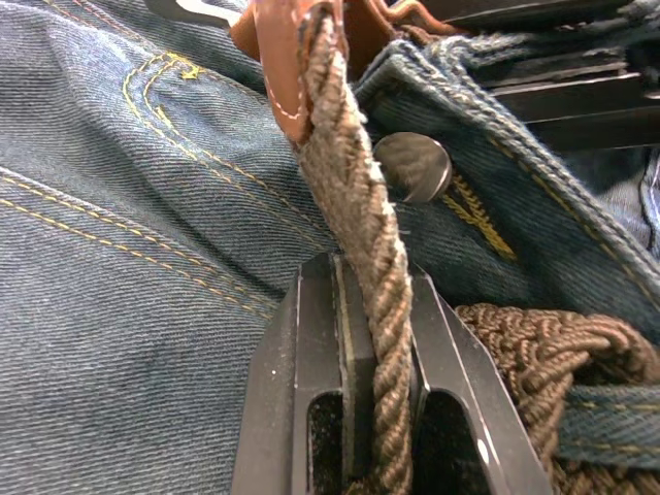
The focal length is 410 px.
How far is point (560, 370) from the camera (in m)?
0.065
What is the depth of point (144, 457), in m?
0.072
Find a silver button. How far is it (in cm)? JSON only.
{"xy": [416, 165], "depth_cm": 8.0}
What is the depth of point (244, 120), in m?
0.112
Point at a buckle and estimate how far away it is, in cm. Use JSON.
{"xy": [305, 428], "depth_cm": 5.2}
